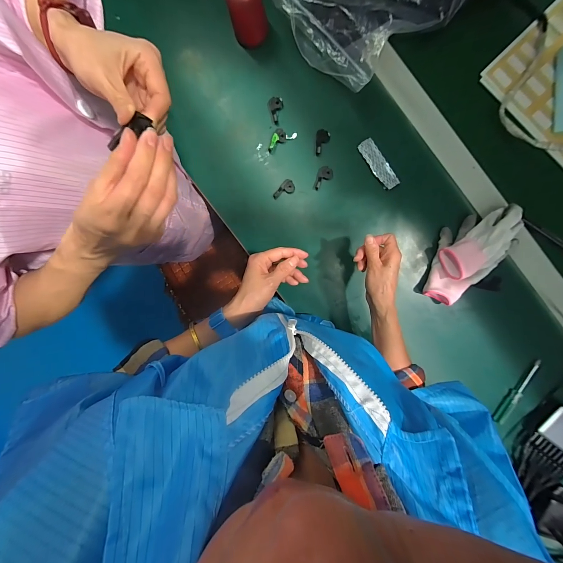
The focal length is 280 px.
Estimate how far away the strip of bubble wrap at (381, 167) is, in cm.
52.7
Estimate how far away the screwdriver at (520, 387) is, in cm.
55.4
